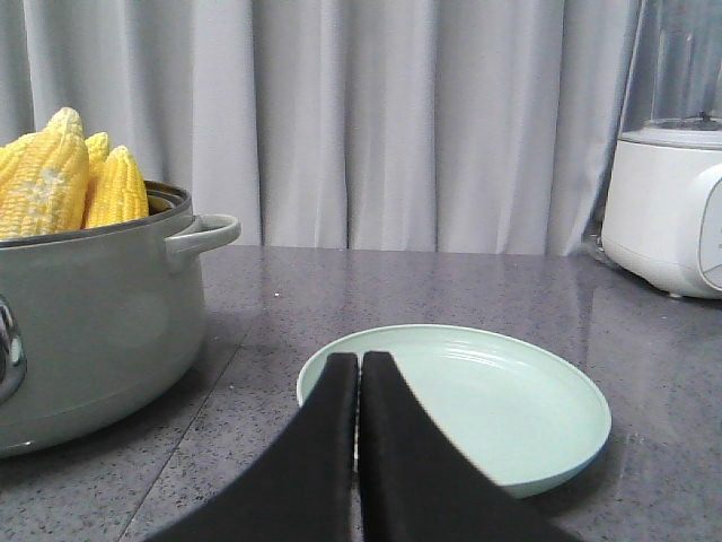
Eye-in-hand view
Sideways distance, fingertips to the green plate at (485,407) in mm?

88 millimeters right

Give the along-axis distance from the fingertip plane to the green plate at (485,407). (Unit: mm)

about 220 millimeters

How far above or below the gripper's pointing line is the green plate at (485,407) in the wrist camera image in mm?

165 millimeters down

